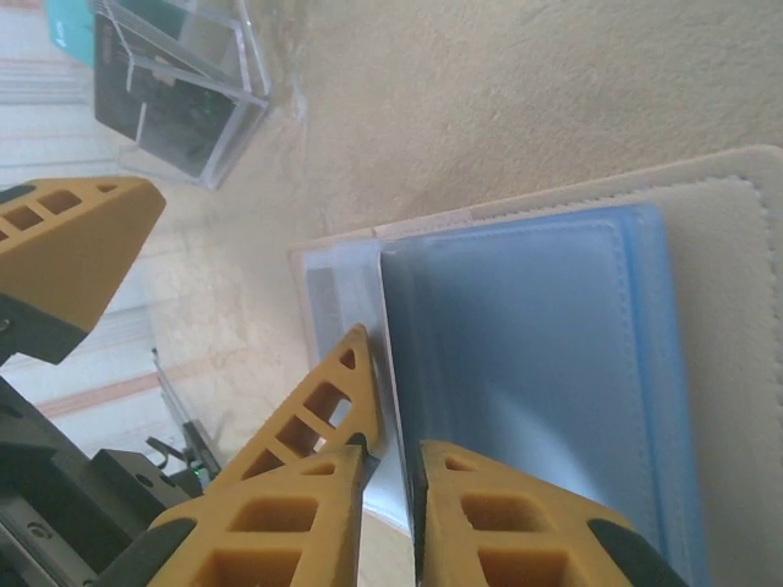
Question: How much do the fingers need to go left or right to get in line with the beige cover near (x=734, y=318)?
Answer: It's 5.1 centimeters right.

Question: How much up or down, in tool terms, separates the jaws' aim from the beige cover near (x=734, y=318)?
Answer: Should be 3.7 centimeters up.

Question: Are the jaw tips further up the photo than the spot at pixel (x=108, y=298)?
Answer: No.

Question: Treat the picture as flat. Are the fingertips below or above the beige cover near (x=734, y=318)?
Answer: The fingertips appear below the beige cover near (x=734, y=318) in the picture.

